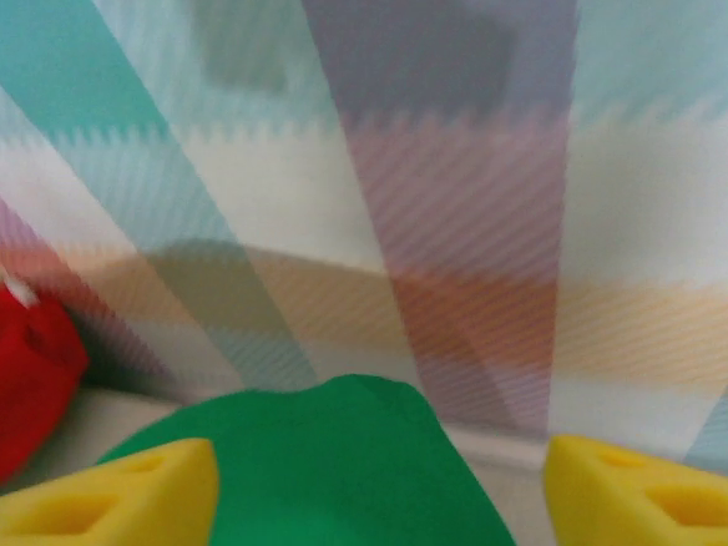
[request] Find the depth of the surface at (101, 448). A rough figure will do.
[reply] Looks like 17 in.
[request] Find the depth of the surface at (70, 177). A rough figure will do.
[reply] Looks like 11 in.
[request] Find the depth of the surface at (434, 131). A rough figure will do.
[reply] Looks like 8 in.
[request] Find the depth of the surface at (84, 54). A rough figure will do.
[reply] Looks like 8 in.
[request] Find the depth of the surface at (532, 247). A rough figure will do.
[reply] Looks like 9 in.
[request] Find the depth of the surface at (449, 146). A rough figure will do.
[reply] Looks like 8 in.
